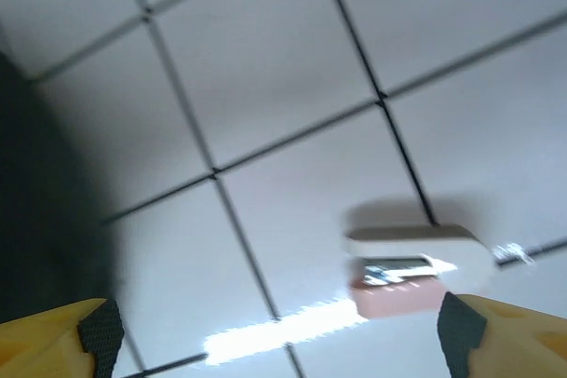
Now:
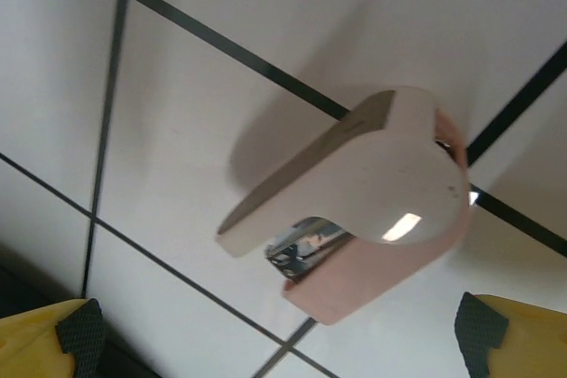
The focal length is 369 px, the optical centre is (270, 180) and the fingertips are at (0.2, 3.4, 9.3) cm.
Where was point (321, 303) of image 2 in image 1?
[377, 304]
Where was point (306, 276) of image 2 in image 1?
[382, 286]
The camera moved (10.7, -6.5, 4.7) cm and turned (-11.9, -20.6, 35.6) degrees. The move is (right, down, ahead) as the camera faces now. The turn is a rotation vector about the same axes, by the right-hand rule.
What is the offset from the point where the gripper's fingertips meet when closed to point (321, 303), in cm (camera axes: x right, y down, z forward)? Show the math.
Same point in image 1: (377, 304)
Lens distortion: small
With the camera's turn undone = (377, 304) rotated by (11.9, 20.6, -35.6) degrees = (574, 99)
Parallax in x = 574 - 321 = 253 px
Pixels from centre = 574 - 270 = 304 px
Depth = (focal length * move right - pixels from centre * move ahead) / parallax = (369 * 10.7 - 304 * 4.7) / 253 = (3948.3 - 1428.8) / 253 = 2519.5 / 253 = 10.0 cm
Right of the camera = (x - centre x) * depth / focal length = (321 - 270) * 10.0 / 369 = 1.4 cm
Down from the camera = (y - centre y) * depth / focal length = (303 - 180) * 10.0 / 369 = 3.3 cm
From the fingertips = (right, down, depth) - fingertips = (1.4, 3.3, 10.0) - (0.2, 3.4, 9.3) = (1.2, -0.1, 0.7) cm
Between the fingers? maybe
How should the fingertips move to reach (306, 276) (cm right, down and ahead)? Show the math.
Same point in image 1: (382, 286)
Lens distortion: small
With the camera's turn undone = (382, 286) rotated by (11.9, 20.6, -35.6) degrees = (569, 78)
Parallax in x = 569 - 306 = 263 px
Pixels from centre = 569 - 270 = 299 px
Depth = (focal length * move right - pixels from centre * move ahead) / parallax = (369 * 10.7 - 299 * 4.7) / 263 = (3948.3 - 1405.3) / 263 = 2543 / 263 = 9.7 cm
Right of the camera = (x - centre x) * depth / focal length = (306 - 270) * 9.7 / 369 = 0.9 cm
Down from the camera = (y - centre y) * depth / focal length = (276 - 180) * 9.7 / 369 = 2.5 cm
From the fingertips = (right, down, depth) - fingertips = (0.9, 2.5, 9.7) - (0.2, 3.4, 9.3) = (0.7, -0.9, 0.4) cm
Between the fingers? maybe
